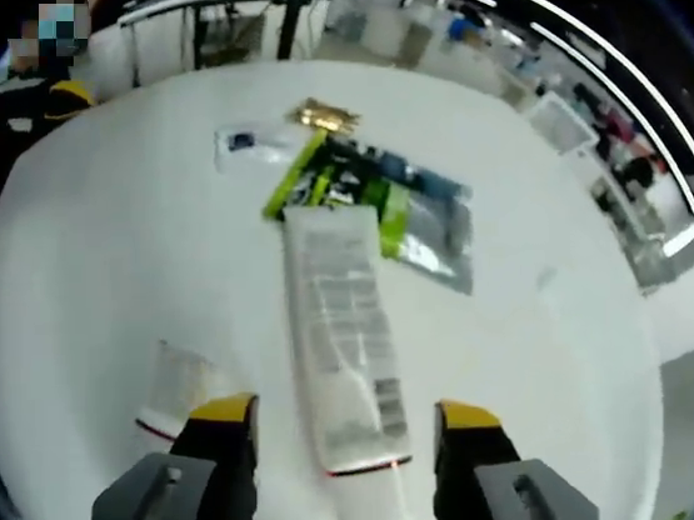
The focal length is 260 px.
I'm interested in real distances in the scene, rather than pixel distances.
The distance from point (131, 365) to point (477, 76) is 267cm.
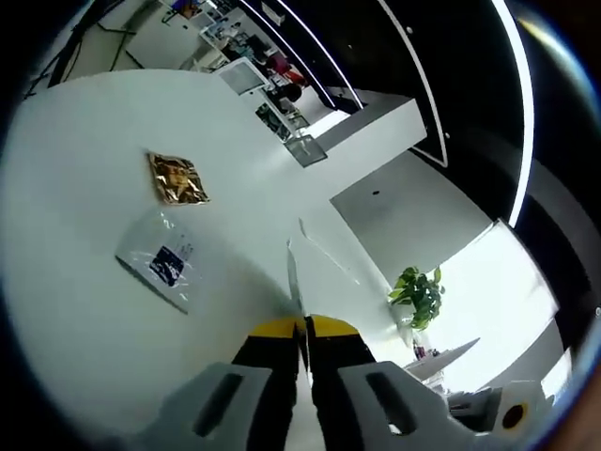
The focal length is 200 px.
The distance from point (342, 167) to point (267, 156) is 245cm.
